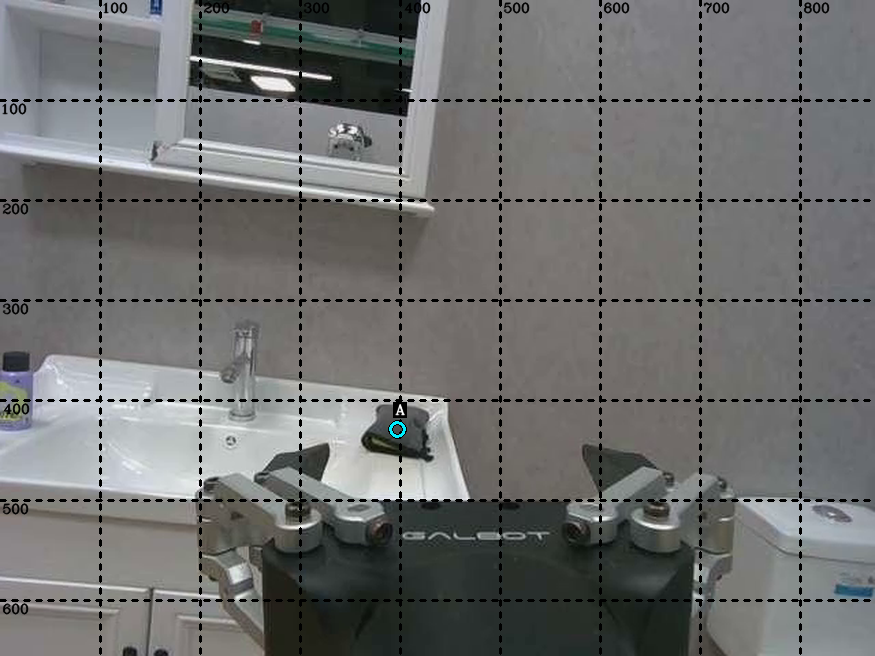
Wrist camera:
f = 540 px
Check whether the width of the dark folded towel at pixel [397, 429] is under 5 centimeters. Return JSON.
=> {"answer": false}
